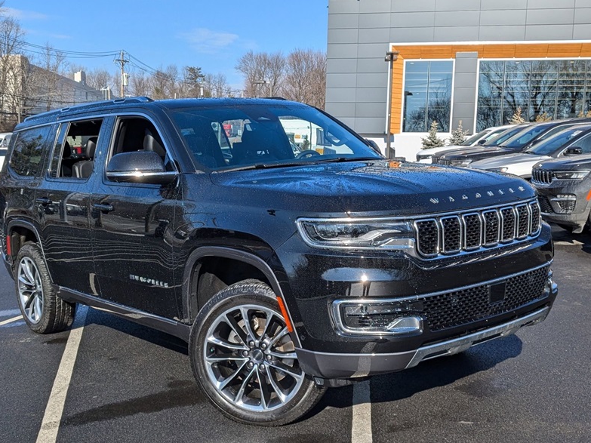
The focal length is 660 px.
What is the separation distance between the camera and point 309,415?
4073 mm

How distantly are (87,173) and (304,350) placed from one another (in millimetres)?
2726

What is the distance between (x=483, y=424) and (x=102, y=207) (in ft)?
9.75

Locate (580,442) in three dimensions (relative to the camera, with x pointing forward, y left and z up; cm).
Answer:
(367, -156, -121)

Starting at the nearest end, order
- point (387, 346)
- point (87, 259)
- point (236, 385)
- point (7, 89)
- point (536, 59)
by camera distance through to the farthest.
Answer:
point (387, 346)
point (236, 385)
point (87, 259)
point (536, 59)
point (7, 89)

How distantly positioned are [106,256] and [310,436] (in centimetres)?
205

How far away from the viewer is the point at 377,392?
14.6 ft

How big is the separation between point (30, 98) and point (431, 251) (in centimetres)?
7664

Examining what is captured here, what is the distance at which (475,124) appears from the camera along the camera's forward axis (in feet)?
122

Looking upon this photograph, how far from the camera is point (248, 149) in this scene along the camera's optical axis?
4.58 m

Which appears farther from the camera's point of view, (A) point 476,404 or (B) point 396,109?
(B) point 396,109

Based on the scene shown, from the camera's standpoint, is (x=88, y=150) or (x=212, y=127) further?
(x=88, y=150)

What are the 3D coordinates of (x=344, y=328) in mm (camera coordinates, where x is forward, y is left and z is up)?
(3355, -247, -543)

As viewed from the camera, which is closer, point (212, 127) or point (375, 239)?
point (375, 239)

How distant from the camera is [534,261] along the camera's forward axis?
159 inches

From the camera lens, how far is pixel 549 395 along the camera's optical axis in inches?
171

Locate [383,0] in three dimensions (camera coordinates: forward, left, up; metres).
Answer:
(38.23, -4.98, 12.52)

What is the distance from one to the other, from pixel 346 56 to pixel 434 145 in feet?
29.2

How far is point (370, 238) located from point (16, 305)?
18.1 feet

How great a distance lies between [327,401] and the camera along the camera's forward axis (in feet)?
14.2

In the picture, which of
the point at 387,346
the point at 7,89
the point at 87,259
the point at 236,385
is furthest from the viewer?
the point at 7,89

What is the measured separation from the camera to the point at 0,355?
18.0 feet

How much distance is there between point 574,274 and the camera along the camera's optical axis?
817 centimetres
